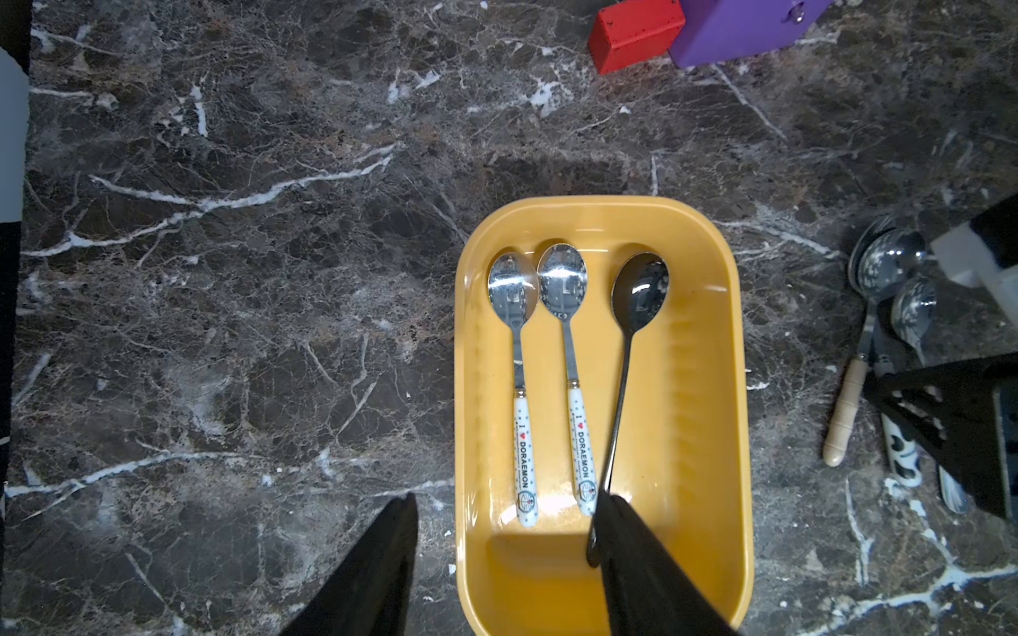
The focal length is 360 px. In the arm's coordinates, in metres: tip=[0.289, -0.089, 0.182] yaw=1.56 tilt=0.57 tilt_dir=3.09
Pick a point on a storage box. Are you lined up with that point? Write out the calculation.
Storage box: pixel (738, 386)
Where the gripper would land: (495, 407)
Error right in the picture ≈ 0.137 m
Error up in the picture ≈ 0.020 m
Picture right, in the arm's axes = (cos(yaw), sin(yaw)) = (cos(1.56), sin(1.56)) = (0.011, 1.000)
Picture up, in the arm's axes = (-sin(yaw), cos(yaw)) = (-1.000, 0.011)
Move = error right × picture right + error up × picture up = 0.137 × (0.011, 1.000) + 0.020 × (-1.000, 0.011) = (-0.018, 0.137) m
Goal = tip + move = (0.289, -0.089) + (-0.018, 0.137) = (0.271, 0.048) m
Distance to move = √((-0.018)² + 0.137²) = 0.138 m
Lined up (within 0.02 m)? 0.138 ≥ 0.02, so no
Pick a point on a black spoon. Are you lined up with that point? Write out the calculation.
Black spoon: pixel (633, 308)
Where the gripper would land: (495, 407)
Error right in the picture ≈ 0.096 m
Error up in the picture ≈ 0.066 m
Picture right, in the arm's axes = (cos(yaw), sin(yaw)) = (cos(1.56), sin(1.56)) = (0.011, 1.000)
Picture up, in the arm's axes = (-sin(yaw), cos(yaw)) = (-1.000, 0.011)
Move = error right × picture right + error up × picture up = 0.096 × (0.011, 1.000) + 0.066 × (-1.000, 0.011) = (-0.065, 0.097) m
Goal = tip + move = (0.289, -0.089) + (-0.065, 0.097) = (0.224, 0.008) m
Distance to move = √((-0.065)² + 0.097²) = 0.117 m
Lined up (within 0.02 m)? 0.117 ≥ 0.02, so no
